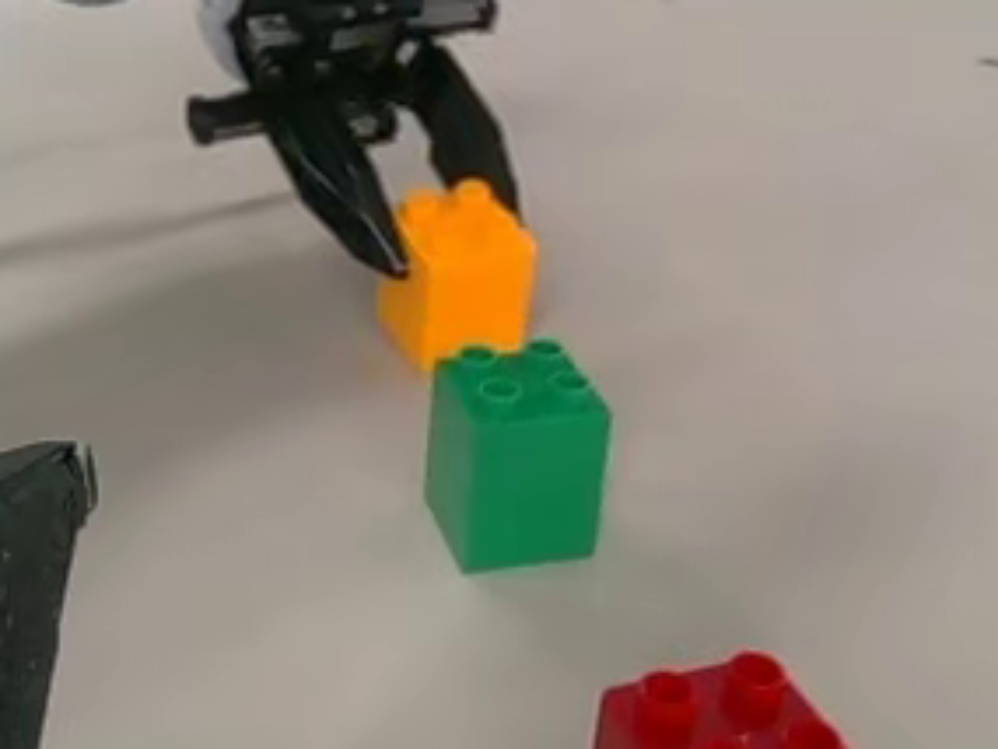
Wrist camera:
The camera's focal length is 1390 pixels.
Q: is the green cube at <520, 425> more than 2 cm across
Return a boolean.
A: true
Q: In the image, going from the orange-yellow cube at <467, 292> to the green cube at <520, 425>, is the direction up or down?
A: down
